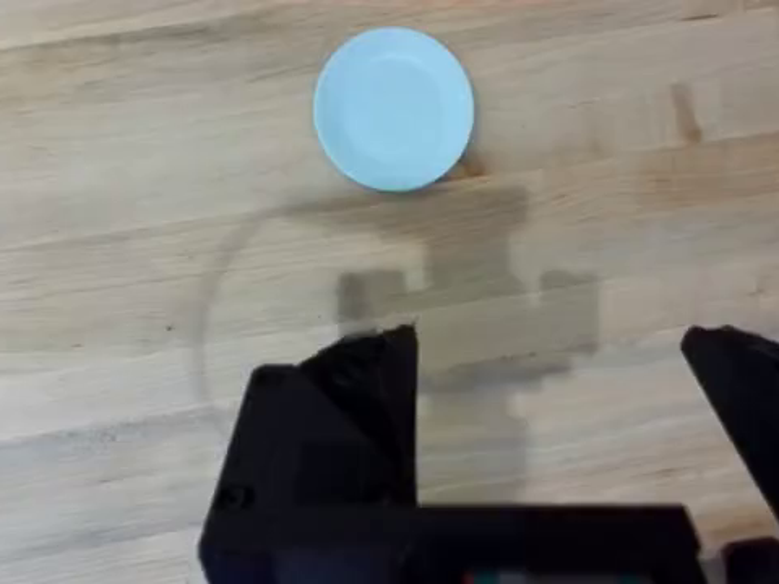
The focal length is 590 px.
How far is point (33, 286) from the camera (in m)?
0.429
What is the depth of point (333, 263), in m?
0.439
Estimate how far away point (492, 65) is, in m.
0.433
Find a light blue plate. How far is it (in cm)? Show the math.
Pixel: (395, 111)
Endpoints: (312, 110), (474, 110)
Size in pixels = 474 − 312 = 162 px
Real size ≈ 11.6 cm
Distance from the camera = focal length × real size / size in pixels = 590 × 11.6 / 162 = 42.2 cm
